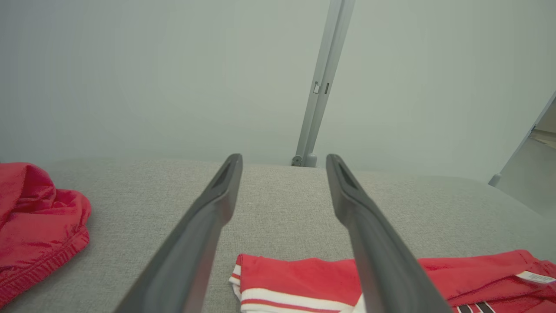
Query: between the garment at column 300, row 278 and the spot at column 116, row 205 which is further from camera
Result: spot at column 116, row 205
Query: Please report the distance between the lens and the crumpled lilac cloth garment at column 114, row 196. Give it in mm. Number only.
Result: no crumpled lilac cloth garment visible
